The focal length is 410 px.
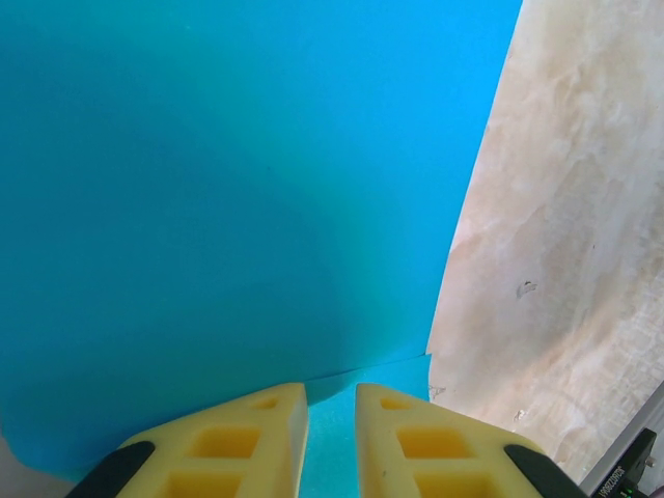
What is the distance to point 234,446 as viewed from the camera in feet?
0.235

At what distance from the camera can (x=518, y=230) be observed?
13.2cm

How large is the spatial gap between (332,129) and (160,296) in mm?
43

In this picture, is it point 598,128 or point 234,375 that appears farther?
point 598,128

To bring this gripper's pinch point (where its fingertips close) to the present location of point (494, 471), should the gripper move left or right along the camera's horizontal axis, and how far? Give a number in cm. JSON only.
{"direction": "right", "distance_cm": 2.3}

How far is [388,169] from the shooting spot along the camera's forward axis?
0.089 metres

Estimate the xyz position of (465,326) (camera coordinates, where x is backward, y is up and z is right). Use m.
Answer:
(-0.129, -0.023, 0.044)

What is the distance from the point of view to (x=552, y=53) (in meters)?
0.114

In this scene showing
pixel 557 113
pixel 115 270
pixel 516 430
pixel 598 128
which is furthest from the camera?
pixel 516 430

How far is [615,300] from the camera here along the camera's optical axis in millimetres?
222

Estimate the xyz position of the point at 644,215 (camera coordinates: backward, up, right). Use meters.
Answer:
(-0.209, 0.019, 0.165)

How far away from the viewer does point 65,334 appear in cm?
6.0

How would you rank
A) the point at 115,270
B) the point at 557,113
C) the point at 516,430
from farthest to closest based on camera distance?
the point at 516,430 → the point at 557,113 → the point at 115,270

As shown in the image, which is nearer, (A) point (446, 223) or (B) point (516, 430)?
(A) point (446, 223)

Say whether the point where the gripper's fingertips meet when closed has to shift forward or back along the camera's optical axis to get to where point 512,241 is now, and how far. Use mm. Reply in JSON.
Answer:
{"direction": "forward", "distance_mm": 38}

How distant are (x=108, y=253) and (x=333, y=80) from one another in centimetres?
4.9

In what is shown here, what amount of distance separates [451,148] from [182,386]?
0.262 ft

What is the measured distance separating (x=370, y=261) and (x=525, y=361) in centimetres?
11.2

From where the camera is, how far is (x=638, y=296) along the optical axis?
249 millimetres

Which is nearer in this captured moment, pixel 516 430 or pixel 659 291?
pixel 516 430

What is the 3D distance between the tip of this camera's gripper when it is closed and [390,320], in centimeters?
2.6

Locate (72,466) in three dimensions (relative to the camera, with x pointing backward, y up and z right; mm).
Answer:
(-66, -35, -41)

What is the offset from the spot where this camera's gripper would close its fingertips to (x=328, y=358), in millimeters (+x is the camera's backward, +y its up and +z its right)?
(-1, 10, 0)

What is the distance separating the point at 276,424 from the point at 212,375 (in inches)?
0.65

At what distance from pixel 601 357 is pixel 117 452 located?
264mm

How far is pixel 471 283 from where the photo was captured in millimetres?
124

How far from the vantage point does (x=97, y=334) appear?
63 millimetres
